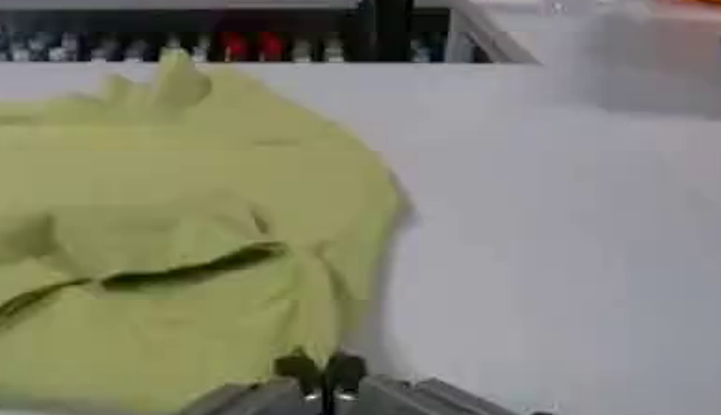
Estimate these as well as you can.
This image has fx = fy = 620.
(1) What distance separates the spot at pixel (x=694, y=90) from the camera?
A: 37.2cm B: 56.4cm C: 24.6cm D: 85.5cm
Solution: B
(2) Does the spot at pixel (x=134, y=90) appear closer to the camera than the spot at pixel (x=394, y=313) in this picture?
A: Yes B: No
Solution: B
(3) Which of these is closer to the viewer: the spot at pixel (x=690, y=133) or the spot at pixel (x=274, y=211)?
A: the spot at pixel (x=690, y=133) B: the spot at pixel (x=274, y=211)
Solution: B
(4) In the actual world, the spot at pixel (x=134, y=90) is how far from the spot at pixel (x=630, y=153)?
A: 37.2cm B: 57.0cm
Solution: A
